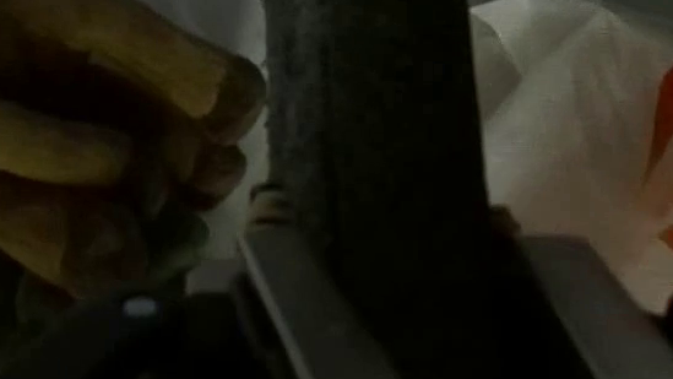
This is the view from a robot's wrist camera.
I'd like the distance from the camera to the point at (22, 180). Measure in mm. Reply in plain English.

The range from the camera to the point at (22, 180) is 284 mm.

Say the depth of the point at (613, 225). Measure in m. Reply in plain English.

The range from the camera to the point at (613, 225) is 0.329 m.

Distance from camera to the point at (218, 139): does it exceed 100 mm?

Yep.

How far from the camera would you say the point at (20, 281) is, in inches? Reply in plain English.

The camera is separated from the point at (20, 281) by 11.4 in.

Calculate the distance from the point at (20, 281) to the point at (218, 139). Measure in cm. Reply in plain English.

Between the point at (20, 281) and the point at (218, 139), the distance is 9.2 cm.

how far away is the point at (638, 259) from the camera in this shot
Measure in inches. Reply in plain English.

From where the picture was taken, the point at (638, 259) is about 13.0 in away.

